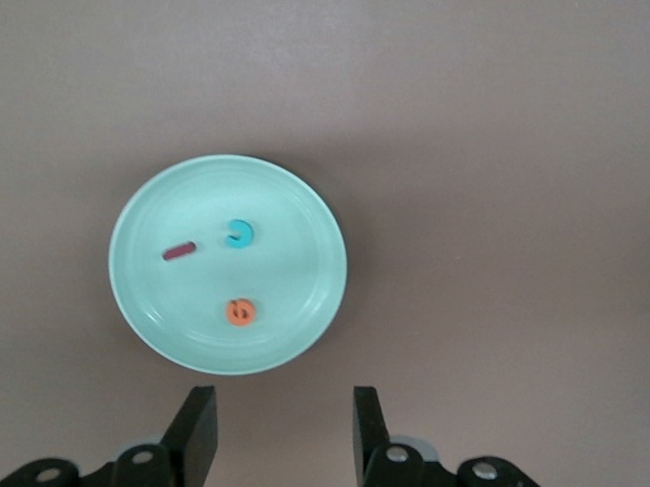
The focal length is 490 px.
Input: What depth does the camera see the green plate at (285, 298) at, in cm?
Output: Roughly 44.5 cm
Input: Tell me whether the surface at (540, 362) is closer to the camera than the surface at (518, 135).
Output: No
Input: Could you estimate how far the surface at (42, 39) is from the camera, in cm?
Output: Roughly 36.6 cm
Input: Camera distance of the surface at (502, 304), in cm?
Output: Roughly 47.8 cm
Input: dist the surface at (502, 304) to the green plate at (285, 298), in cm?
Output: Roughly 21.0 cm
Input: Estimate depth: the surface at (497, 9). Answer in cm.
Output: Roughly 39.5 cm
